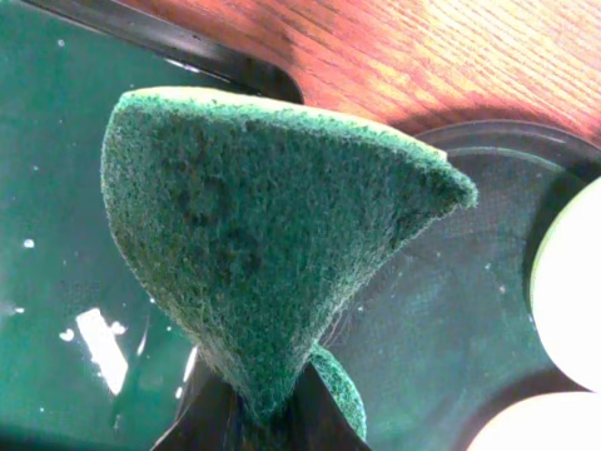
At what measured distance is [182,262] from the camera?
0.245 feet

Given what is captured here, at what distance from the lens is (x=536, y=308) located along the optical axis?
311 millimetres

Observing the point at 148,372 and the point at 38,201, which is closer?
the point at 38,201

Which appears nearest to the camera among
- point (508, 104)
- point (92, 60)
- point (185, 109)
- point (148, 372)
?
point (185, 109)

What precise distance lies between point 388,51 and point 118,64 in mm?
166

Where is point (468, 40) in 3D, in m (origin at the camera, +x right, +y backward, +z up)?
(0.111, -0.280, 0.123)

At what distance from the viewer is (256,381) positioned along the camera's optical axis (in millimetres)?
75

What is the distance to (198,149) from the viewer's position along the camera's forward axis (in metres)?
0.069

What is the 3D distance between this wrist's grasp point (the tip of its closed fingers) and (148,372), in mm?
186

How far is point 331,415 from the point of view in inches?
2.53

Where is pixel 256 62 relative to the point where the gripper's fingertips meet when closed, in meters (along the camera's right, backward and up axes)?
(-0.014, -0.120, 0.121)

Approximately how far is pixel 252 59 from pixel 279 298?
17.6 cm

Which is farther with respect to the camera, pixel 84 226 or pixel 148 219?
pixel 84 226

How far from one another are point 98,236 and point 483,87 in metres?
0.269

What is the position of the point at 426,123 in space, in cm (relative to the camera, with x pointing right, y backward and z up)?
(8.3, -27.9, 6.8)

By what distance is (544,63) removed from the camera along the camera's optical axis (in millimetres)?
298

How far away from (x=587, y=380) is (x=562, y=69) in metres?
0.233

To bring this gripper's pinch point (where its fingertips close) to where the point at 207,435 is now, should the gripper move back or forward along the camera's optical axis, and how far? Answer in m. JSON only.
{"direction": "back", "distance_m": 0.037}

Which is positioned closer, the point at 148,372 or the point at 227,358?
the point at 227,358

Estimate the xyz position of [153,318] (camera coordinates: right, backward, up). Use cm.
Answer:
(-9.1, -24.4, -5.8)

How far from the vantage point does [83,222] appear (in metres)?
0.225

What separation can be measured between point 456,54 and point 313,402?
0.898 ft

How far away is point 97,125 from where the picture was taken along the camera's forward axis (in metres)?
0.220

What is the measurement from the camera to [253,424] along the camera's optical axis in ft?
0.253

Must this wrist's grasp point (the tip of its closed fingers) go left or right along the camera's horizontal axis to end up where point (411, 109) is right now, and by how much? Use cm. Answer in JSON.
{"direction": "right", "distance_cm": 8.2}

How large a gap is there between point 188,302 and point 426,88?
248 millimetres

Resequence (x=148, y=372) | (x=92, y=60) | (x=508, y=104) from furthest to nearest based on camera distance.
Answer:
(x=508, y=104)
(x=148, y=372)
(x=92, y=60)
